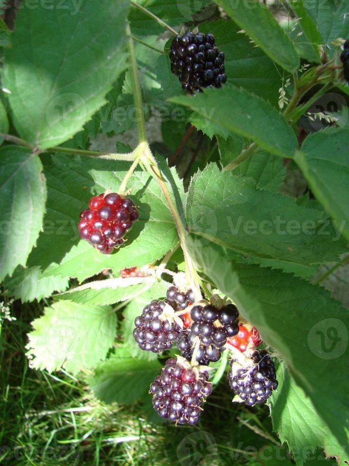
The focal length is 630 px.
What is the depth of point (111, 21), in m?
0.20
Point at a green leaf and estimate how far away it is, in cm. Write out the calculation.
Pixel: (76, 199)
Edges: (45, 221), (170, 214)
Size in pixels = sqrt((170 - 45)^2 + (221 - 214)^2) = 125 px
Real size: about 4.6 cm
Distance = focal length * real size / size in pixels = 630 * 4.6 / 125 = 23.2 cm
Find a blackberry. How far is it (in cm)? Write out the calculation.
Pixel: (180, 392)
Edges: (178, 423), (181, 358)
Size in pixels = sqrt((181 - 178)^2 + (423 - 358)^2) = 65 px
Real size: about 2.2 cm
Distance = focal length * real size / size in pixels = 630 * 2.2 / 65 = 21.3 cm
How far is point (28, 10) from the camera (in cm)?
20.1
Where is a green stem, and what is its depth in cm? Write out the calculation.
Pixel: (136, 89)
Edges: (131, 2), (142, 141)
Size in pixels = sqrt((142 - 131)^2 + (141 - 2)^2) = 139 px
Real size: about 5.1 cm
Distance = focal length * real size / size in pixels = 630 * 5.1 / 139 = 23.1 cm
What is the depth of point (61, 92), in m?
0.20
